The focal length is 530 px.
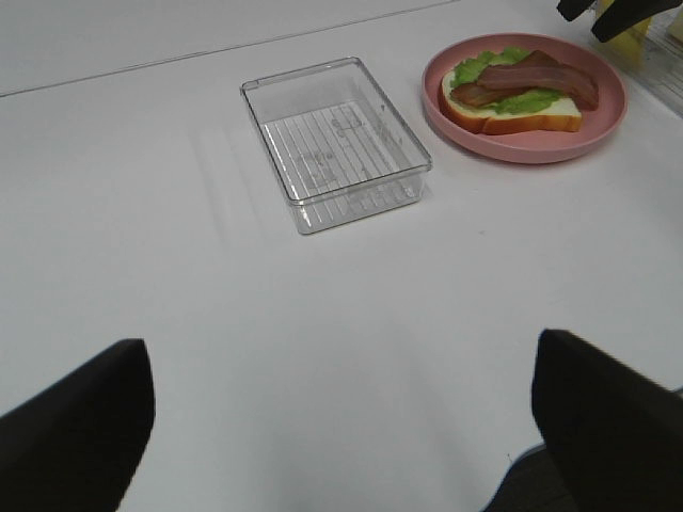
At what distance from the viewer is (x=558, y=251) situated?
45.1 centimetres

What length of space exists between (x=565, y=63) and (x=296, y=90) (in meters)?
0.308

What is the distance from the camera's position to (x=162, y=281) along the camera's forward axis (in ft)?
1.461

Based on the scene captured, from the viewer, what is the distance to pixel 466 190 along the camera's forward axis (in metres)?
0.503

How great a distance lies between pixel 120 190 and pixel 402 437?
355 mm

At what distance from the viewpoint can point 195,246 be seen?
0.469m

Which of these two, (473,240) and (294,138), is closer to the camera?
(473,240)

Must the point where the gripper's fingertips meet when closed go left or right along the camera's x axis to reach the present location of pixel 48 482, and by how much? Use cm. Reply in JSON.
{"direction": "left", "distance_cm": 4.4}

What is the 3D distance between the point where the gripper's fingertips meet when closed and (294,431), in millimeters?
260

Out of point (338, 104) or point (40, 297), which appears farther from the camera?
point (338, 104)

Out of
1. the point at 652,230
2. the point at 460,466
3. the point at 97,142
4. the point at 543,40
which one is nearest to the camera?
the point at 460,466

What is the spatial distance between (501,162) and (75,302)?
1.341 ft

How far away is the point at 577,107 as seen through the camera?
0.561m

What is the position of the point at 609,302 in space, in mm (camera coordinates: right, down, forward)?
(212, 55, 416)

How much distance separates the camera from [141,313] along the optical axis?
0.425m

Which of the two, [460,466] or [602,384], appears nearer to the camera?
[602,384]

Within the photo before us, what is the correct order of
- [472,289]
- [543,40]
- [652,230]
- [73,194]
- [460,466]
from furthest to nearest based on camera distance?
[543,40] → [73,194] → [652,230] → [472,289] → [460,466]

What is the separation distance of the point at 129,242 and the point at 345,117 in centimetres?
26.2

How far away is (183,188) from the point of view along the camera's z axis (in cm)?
51.9

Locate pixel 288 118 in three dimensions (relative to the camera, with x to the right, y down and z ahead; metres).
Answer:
(-0.057, -0.127, 0.586)

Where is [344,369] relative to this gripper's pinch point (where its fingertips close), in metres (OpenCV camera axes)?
(0.003, 0.069, 0.265)

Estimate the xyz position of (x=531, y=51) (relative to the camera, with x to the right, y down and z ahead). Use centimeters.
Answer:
(22.5, -21.2, 62.2)

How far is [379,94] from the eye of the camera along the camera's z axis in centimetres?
52.9

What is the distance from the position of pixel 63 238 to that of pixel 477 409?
382 mm

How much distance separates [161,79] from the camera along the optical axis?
0.645 m

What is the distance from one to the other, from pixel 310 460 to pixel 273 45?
528 mm

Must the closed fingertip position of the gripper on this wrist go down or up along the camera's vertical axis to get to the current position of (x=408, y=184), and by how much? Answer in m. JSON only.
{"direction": "up", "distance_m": 0.076}
